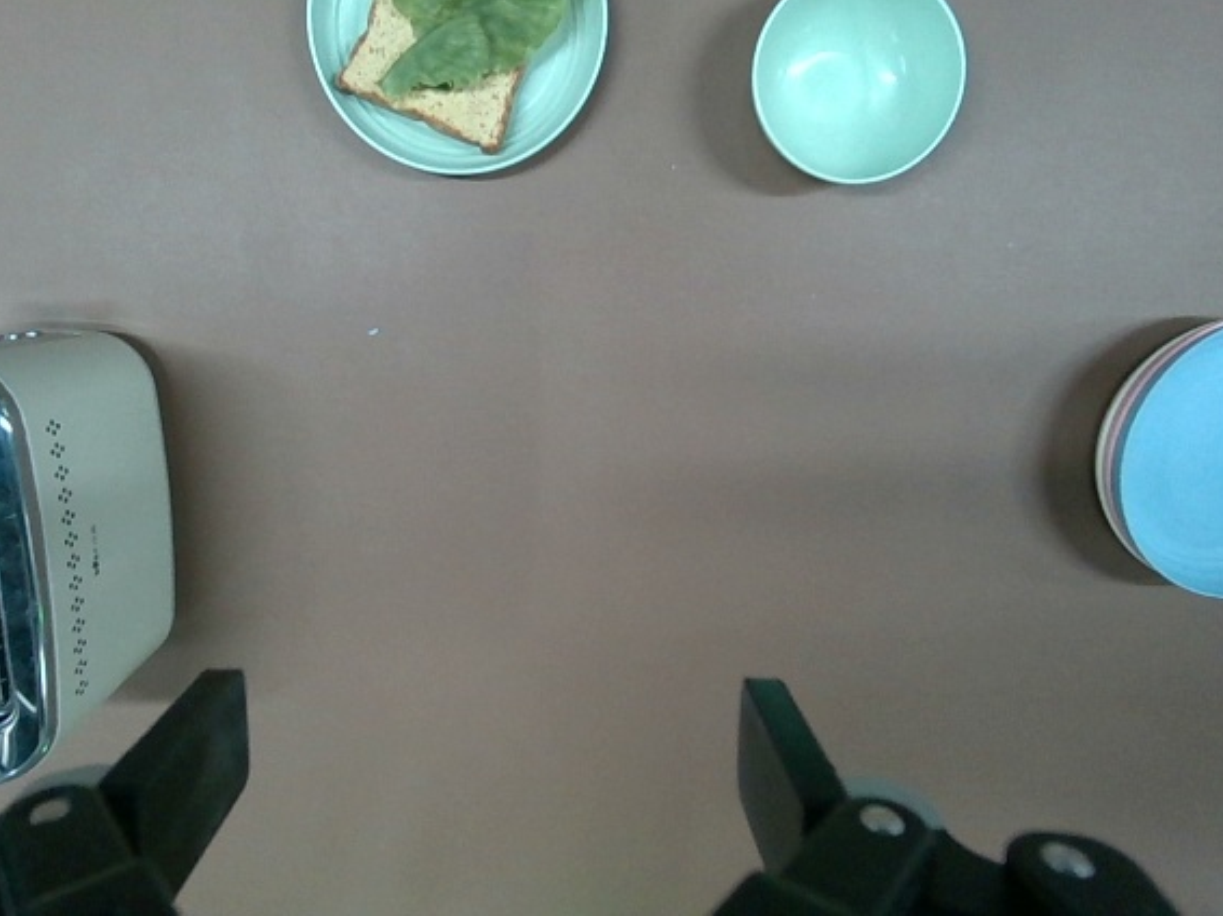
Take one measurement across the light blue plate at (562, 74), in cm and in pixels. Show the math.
Actual size ≈ 19.8 cm
Opposite edges: (307, 27), (606, 27)
Size in the image = 606 - 307 = 299 px
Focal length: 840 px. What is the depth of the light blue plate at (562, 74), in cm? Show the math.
Depth = focal length × actual size / size in the image = 840 × 19.8 / 299 = 55.6 cm
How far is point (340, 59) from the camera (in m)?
0.562
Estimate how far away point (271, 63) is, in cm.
57.7
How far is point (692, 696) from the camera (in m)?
0.647
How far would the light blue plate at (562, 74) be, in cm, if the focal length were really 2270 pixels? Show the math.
Depth = focal length × actual size / size in the image = 2270 × 19.8 / 299 = 150.3 cm
